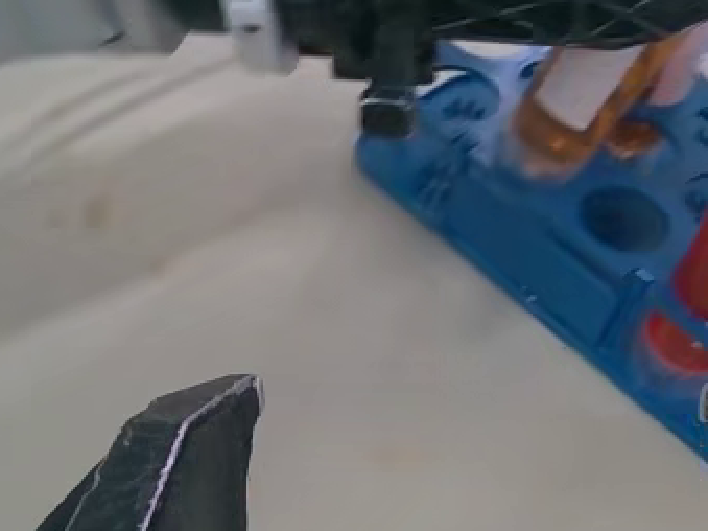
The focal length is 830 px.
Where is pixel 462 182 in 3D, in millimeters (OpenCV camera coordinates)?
(36, -27, 268)

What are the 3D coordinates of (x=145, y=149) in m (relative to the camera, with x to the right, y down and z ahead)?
(-0.074, -0.041, 0.303)

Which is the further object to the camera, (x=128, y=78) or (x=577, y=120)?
(x=128, y=78)

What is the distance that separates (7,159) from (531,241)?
18.1cm

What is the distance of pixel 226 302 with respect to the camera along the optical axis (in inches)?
10.44

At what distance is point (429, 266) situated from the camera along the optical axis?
282 mm

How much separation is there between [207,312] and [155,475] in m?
0.194

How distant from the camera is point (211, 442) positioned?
83 mm

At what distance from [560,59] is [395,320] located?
0.095 meters

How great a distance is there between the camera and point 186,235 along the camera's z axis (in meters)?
0.280

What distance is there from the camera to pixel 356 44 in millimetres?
209

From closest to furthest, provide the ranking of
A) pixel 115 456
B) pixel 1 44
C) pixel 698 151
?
pixel 115 456
pixel 1 44
pixel 698 151

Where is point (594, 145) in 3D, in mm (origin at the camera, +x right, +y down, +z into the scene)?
(73, -36, 246)

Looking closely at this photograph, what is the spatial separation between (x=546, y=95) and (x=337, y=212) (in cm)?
8.8

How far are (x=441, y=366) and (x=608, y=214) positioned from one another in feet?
0.230

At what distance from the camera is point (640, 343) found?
0.245 meters

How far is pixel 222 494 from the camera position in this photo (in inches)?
3.37

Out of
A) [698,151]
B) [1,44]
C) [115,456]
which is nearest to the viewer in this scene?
[115,456]

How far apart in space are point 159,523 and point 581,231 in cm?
19.8

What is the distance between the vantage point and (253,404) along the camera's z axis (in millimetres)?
99

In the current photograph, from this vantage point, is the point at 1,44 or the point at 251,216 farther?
the point at 251,216

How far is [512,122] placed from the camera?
0.835ft

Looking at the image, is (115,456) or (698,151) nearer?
(115,456)
